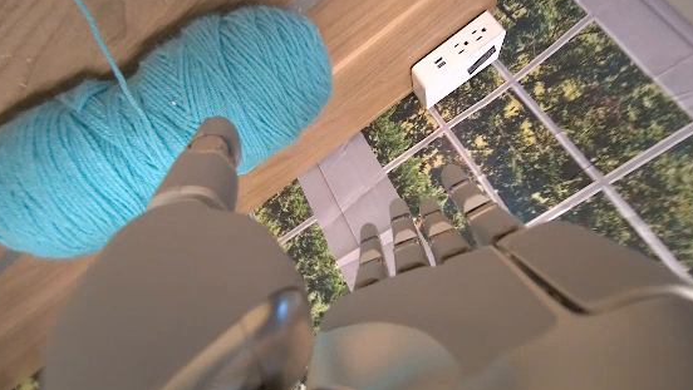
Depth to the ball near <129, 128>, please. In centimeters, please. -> About 20.9 cm.
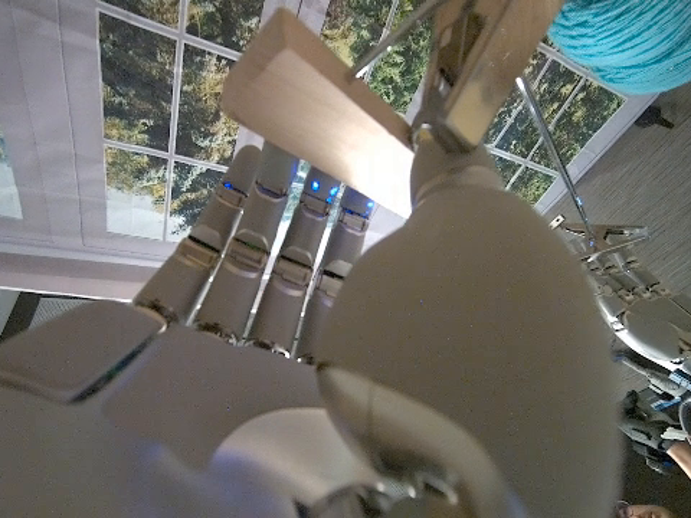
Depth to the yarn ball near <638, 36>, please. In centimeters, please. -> About 34.3 cm.
